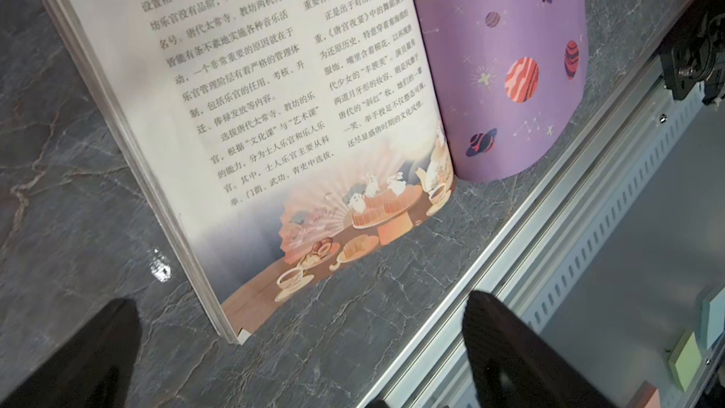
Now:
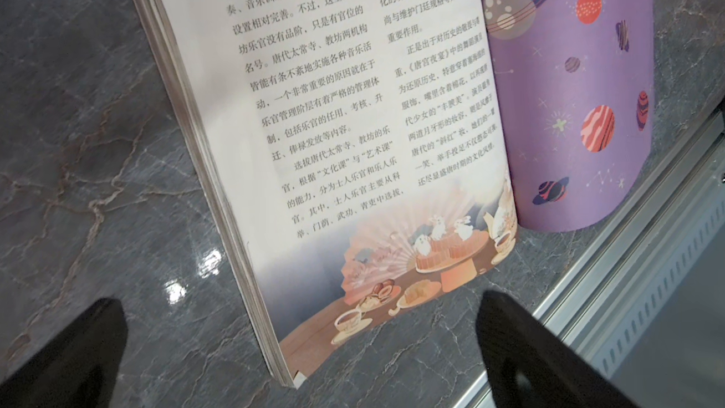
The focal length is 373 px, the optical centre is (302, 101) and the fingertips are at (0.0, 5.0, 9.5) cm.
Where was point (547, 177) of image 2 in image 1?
[477, 129]
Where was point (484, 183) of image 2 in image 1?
[414, 140]
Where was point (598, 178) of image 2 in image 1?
[525, 127]
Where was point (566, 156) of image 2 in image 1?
[493, 108]
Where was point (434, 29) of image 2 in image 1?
out of view
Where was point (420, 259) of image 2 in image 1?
[356, 216]
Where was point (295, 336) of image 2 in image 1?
[237, 297]
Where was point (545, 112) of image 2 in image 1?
[470, 67]
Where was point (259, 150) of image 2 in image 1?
[183, 124]
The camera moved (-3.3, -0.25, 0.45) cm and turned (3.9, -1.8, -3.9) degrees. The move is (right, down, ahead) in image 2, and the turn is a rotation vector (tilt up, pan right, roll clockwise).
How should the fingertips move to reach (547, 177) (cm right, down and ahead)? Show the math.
Same point in image 1: (477, 129)
Lens distortion: small
With the camera's turn undone = (477, 129) rotated by (-3.9, 1.8, 3.9) degrees = (490, 168)
Parallax in x = 490 − 547 = -57 px
Pixels from centre = 490 − 302 = 188 px
Depth = (focal length × move right − pixels from centre × move ahead) / parallax = (373 × (-3.3) − 188 × 0.45) / (-57) = (-1230.9 − 84.6) / (-57) = -1315.5 / (-57) = 23.1 cm
Right of the camera ≈ 15.2 cm
Down from the camera ≈ 4.4 cm
Offset = (right, down, depth) − fingertips = (15.2, 4.4, 23.1) − (0.0, 5.0, 9.5) = (15.2, -0.6, 13.6) cm
Between the fingers? no
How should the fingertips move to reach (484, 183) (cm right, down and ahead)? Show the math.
Same point in image 1: (414, 140)
Lens distortion: small
With the camera's turn undone = (414, 140) rotated by (-3.9, 1.8, 3.9) degrees = (424, 175)
Parallax in x = 424 − 484 = -60 px
Pixels from centre = 424 − 302 = 122 px
Depth = (focal length × move right − pixels from centre × move ahead) / parallax = (373 × (-3.3) − 122 × 0.45) / (-60) = (-1230.9 − 54.9) / (-60) = -1285.8 / (-60) = 21.4 cm
Right of the camera ≈ 10.4 cm
Down from the camera ≈ 4.4 cm
Offset = (right, down, depth) − fingertips = (10.4, 4.4, 21.4) − (0.0, 5.0, 9.5) = (10.4, -0.6, 11.9) cm
Between the fingers? no
